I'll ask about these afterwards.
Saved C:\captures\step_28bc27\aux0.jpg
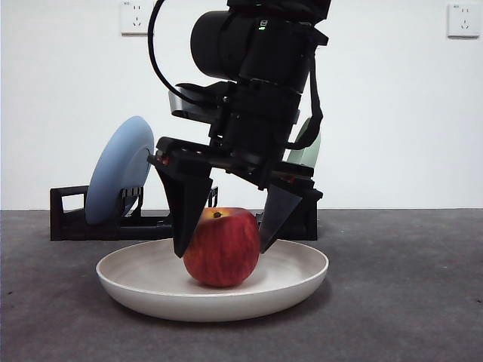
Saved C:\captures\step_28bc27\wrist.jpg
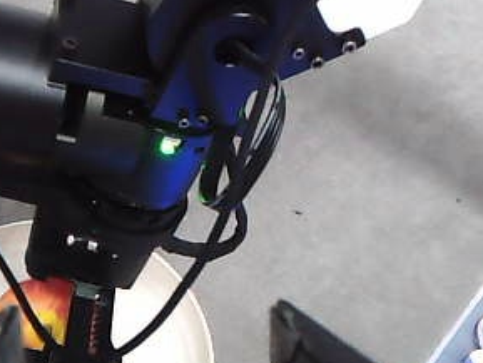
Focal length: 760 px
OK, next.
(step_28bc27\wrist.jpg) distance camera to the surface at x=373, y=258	55 cm.
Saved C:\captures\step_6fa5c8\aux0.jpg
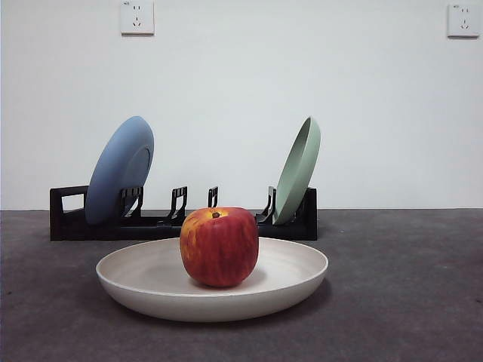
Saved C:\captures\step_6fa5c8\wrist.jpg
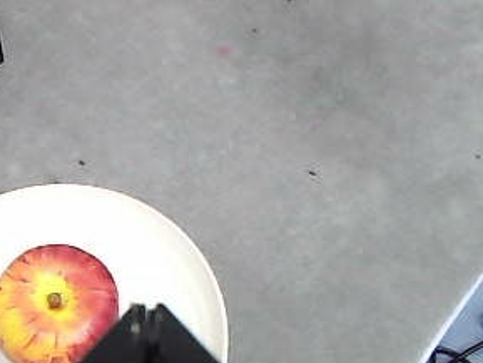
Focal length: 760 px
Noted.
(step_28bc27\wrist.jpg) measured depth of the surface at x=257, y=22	26 cm.
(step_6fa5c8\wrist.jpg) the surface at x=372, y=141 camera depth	58 cm.
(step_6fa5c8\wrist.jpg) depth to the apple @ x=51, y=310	42 cm.
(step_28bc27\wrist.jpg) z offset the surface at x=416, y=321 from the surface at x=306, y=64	23 cm.
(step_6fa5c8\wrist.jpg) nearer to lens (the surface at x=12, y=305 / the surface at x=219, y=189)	The surface at x=12, y=305.
